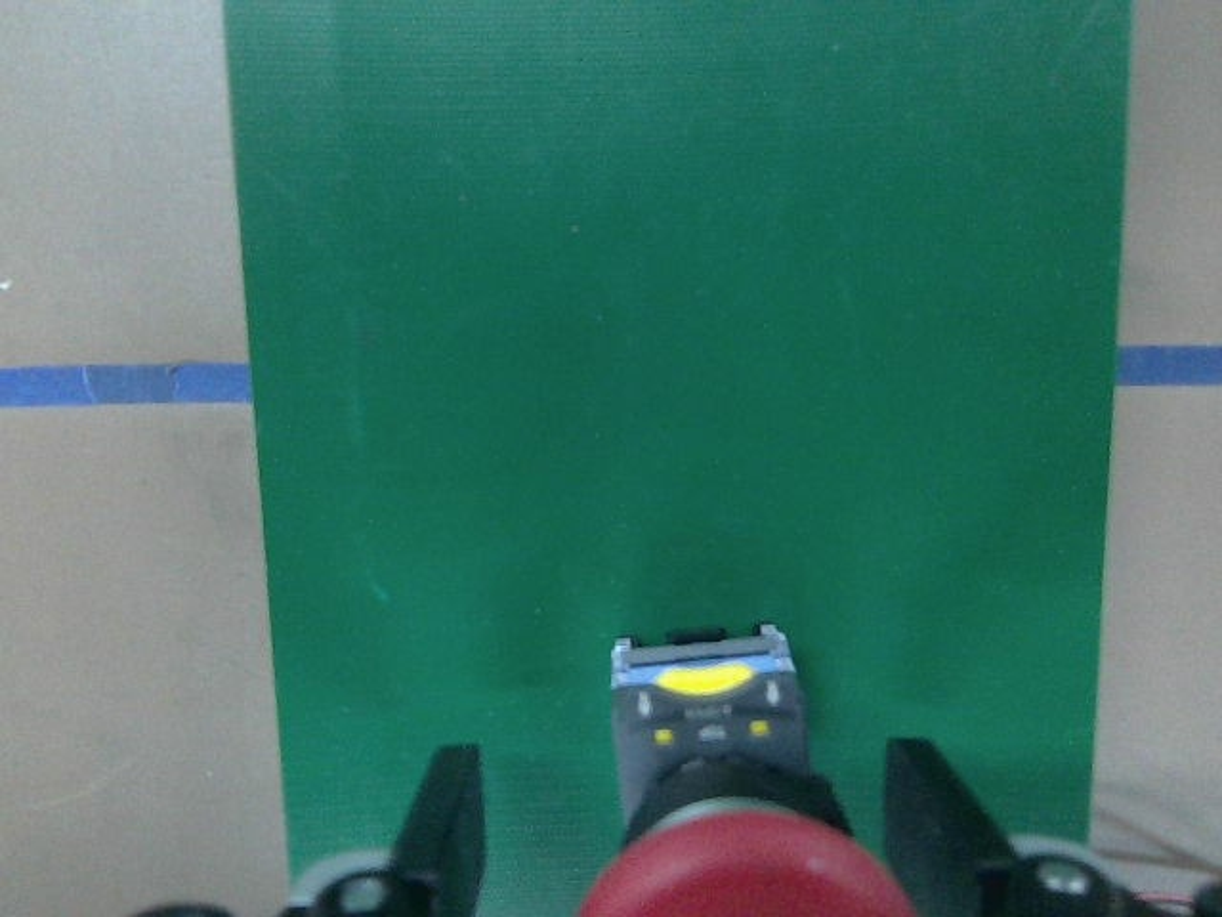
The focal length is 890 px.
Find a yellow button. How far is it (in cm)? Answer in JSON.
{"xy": [711, 679], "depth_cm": 15.0}
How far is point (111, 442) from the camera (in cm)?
23.2
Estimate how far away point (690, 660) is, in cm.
15.4
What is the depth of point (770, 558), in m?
0.16
